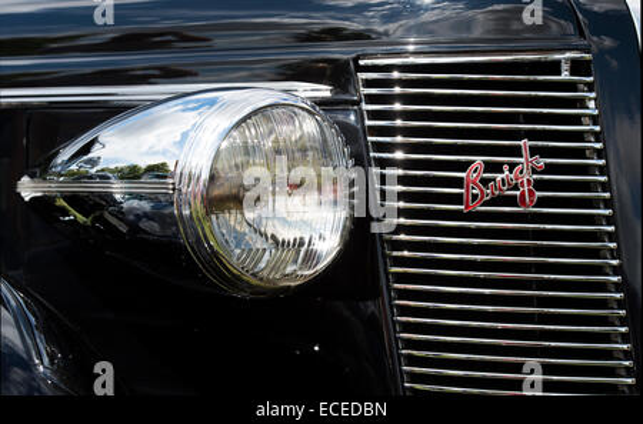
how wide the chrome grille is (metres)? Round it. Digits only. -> 0.3
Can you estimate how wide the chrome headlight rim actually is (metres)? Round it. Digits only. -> 0.2
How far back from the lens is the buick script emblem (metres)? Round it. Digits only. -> 1.3
